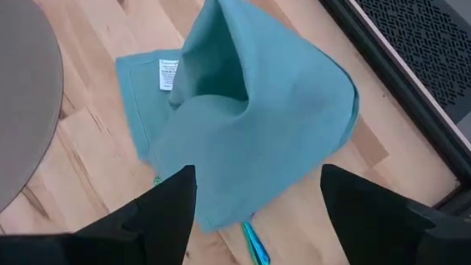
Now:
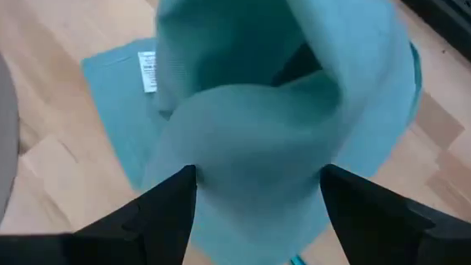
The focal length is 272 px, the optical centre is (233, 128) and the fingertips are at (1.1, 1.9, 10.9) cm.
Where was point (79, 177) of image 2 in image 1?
[101, 143]
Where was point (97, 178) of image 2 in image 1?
[114, 146]
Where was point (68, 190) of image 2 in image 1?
[91, 151]
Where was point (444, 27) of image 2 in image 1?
[386, 78]
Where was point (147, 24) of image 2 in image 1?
[169, 39]
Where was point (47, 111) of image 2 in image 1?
[85, 90]
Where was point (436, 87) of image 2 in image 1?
[372, 121]
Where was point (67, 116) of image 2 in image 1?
[99, 96]
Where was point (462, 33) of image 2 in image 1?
[395, 86]
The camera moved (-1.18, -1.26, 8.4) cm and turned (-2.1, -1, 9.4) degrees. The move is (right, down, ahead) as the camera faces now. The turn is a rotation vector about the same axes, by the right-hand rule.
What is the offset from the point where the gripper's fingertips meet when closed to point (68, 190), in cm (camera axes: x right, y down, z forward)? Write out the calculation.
Match in image 1: (91, 151)
Lens distortion: small
Corrected for the turn = (91, 151) rotated by (2.1, 1, -9.4) degrees = (102, 163)
Disparity in x = 102 - 68 = 34 px
Pixels from centre = 102 - 233 = -131 px
Depth = (focal length · move right - pixels from centre · move ahead) / disparity = (272 · (-1.18) - (-131) · 8.4) / 34 = (-320.96 - (-1100.4)) / 34 = 779.44 / 34 = 22.9 cm
Right of the camera = (x - centre x) · depth / focal length = (68 - 233) · 22.9 / 272 = -13.9 cm
Down from the camera = (y - centre y) · depth / focal length = (190 - 128) · 22.9 / 272 = 5.2 cm
From the fingertips = (right, down, depth) - fingertips = (-13.9, 5.2, 22.9) - (1.1, 1.9, 10.9) = (-15.0, 3.3, 12.0) cm
Would closing now pinch that exact spot? no
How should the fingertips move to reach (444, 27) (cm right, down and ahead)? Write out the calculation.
Match in image 1: (386, 78)
Lens distortion: small
Corrected for the turn = (386, 78) rotated by (2.1, 1, -9.4) degrees = (382, 42)
Disparity in x = 382 - 444 = -62 px
Pixels from centre = 382 - 233 = 149 px
Depth = (focal length · move right - pixels from centre · move ahead) / disparity = (272 · (-1.18) - 149 · 8.4) / (-62) = (-320.96 - 1251.6) / (-62) = -1572.56 / (-62) = 25.4 cm
Right of the camera ≈ 20.1 cm
Down from the camera ≈ -9.5 cm
From the fingertips = (right, down, depth) - fingertips = (20.1, -9.5, 25.4) - (1.1, 1.9, 10.9) = (19.0, -11.4, 14.5) cm
Would closing now pinch that exact spot? no
